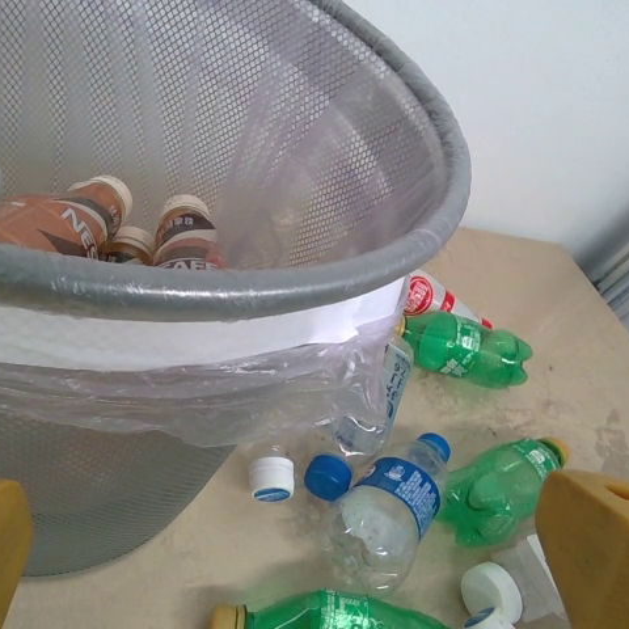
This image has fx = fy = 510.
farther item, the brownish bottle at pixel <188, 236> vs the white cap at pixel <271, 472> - The white cap
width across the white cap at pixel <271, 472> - 30 mm
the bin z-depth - 115 mm
